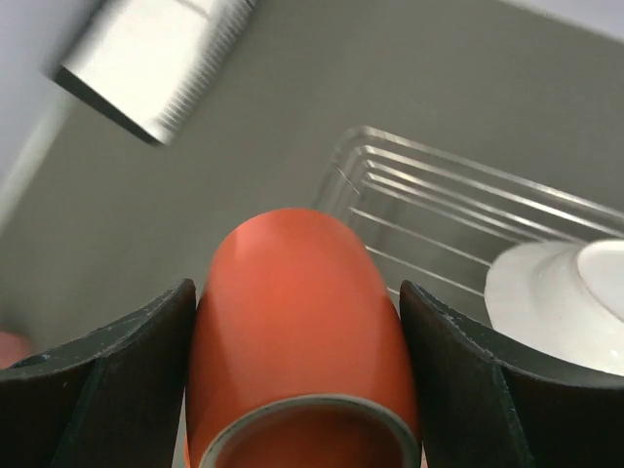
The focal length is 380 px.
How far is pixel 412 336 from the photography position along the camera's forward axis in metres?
0.125

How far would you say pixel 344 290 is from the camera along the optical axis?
0.120 m

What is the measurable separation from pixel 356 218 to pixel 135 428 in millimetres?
354

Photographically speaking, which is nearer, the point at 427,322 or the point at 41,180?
the point at 427,322

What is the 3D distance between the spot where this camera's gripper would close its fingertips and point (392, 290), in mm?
275

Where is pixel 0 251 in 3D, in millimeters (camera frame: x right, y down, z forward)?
(-428, 19, 519)

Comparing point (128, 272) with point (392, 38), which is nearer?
point (392, 38)

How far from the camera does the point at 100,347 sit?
0.083 m

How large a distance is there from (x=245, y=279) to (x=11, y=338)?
49.7 centimetres

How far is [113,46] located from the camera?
0.514 metres

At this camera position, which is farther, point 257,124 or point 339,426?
point 257,124

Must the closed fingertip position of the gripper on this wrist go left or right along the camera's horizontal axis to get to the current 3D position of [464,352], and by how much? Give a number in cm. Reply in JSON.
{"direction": "right", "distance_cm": 3.8}

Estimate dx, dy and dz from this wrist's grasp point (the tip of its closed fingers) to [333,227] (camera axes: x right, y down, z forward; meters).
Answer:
(0.013, -0.024, 0.009)

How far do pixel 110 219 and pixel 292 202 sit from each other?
243 mm

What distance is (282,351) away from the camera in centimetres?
9.9

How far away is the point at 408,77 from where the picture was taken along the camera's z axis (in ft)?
1.414

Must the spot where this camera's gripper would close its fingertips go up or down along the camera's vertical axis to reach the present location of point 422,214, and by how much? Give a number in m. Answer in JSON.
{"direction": "up", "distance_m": 0.044}

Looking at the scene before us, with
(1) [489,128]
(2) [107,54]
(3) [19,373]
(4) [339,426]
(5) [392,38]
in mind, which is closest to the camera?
(3) [19,373]

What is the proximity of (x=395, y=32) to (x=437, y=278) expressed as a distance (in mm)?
286

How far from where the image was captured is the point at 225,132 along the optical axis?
18.50 inches

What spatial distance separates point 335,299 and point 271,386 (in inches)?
1.31

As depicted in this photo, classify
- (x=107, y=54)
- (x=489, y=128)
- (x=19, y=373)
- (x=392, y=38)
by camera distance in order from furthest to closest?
(x=107, y=54)
(x=392, y=38)
(x=489, y=128)
(x=19, y=373)

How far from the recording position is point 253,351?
10.0cm

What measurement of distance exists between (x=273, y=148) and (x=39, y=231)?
341 mm

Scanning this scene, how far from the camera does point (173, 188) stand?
47.5 cm

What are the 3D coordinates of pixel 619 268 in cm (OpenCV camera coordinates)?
(21.4, 2.2, 26.3)

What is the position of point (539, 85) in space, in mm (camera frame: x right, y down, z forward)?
(241, -161, 400)
